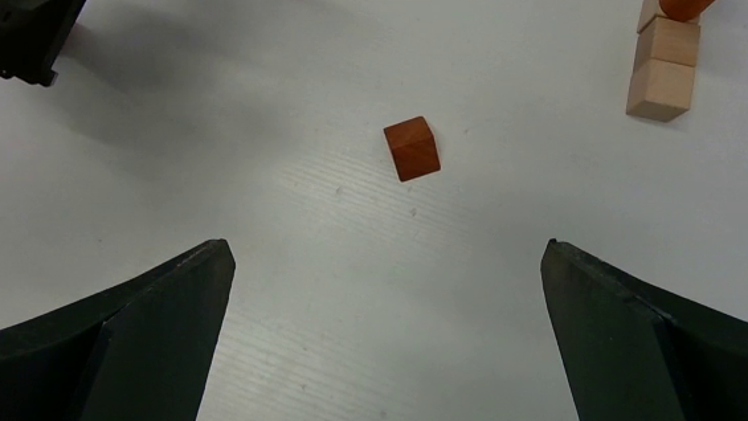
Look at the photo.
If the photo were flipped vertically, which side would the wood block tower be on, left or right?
right

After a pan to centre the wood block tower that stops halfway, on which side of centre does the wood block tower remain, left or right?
right

